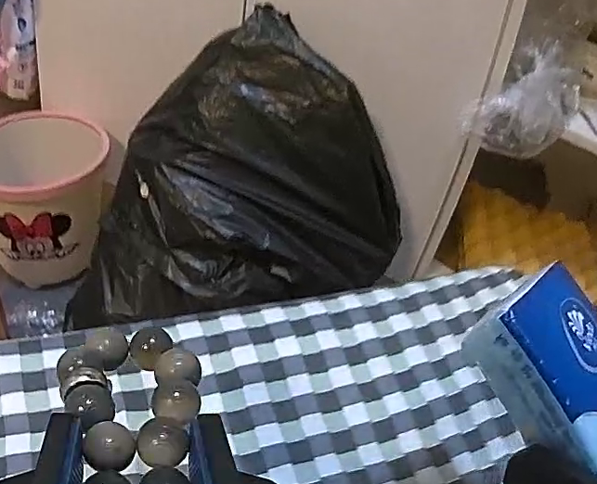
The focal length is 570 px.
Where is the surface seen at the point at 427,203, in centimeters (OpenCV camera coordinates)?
(19.3, -5.8, 83.5)

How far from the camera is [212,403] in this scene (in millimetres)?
225

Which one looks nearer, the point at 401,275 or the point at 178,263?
the point at 178,263

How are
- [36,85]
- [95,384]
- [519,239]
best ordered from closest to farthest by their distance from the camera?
[95,384]
[36,85]
[519,239]

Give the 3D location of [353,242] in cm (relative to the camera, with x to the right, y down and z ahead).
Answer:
(7.0, 0.0, 72.3)

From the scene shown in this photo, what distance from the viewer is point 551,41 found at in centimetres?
70.8

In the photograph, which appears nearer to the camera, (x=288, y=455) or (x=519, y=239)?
(x=288, y=455)

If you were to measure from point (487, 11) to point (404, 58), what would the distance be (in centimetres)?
13.2

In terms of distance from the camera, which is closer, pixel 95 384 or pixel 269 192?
pixel 95 384

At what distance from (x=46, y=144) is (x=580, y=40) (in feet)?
2.879

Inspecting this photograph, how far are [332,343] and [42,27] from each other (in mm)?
786

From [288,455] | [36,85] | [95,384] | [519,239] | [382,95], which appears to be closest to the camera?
[95,384]

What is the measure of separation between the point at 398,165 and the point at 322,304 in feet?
1.873

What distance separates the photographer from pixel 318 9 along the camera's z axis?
27.73 inches

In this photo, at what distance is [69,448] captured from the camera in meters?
0.095

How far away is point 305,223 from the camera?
2.338 ft

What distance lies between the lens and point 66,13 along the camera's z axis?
779mm

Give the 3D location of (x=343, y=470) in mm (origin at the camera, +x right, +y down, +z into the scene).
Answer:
(21, 89, 217)

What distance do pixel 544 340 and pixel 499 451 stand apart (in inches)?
5.14

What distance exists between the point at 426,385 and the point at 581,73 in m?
0.778

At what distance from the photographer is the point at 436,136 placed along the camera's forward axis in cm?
77.1

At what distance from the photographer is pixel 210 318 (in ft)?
0.841

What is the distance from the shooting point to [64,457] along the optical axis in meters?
0.092
